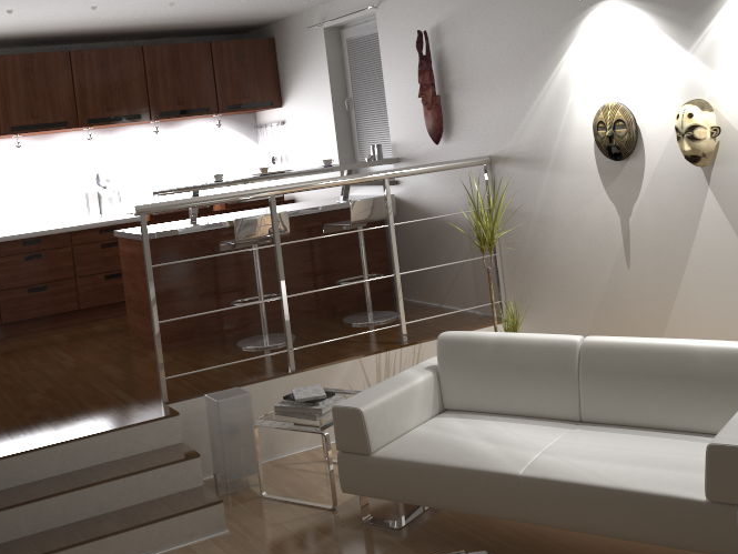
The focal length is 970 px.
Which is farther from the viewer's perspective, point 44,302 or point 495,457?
point 44,302

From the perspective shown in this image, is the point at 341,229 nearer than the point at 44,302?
Yes

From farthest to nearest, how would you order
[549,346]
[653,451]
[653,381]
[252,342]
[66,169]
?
[66,169]
[252,342]
[549,346]
[653,381]
[653,451]

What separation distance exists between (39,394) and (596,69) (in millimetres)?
3648

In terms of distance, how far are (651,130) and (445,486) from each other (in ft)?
7.02

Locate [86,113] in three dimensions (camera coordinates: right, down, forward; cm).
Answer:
(-232, -133, 776)

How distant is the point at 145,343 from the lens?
22.0 feet

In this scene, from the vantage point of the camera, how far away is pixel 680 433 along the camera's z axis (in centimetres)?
410

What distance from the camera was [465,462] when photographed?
4.06 metres

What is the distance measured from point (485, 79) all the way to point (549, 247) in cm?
113

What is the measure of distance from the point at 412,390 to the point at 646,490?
1.26 m

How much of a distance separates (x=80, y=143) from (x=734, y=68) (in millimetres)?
5752

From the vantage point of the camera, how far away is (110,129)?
8493 mm

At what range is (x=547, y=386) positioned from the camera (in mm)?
4441

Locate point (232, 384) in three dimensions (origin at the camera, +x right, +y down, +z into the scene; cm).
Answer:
(-75, 58, 543)

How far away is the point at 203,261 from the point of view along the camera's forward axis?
6599 mm

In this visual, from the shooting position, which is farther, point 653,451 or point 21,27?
point 21,27

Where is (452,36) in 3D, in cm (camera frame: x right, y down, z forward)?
(55, -158, 626)

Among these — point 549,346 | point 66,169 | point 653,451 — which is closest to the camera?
point 653,451

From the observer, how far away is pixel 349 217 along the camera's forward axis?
23.4ft

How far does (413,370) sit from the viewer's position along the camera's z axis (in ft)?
15.7

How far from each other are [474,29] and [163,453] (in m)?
3.17

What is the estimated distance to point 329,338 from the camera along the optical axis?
6.35 m
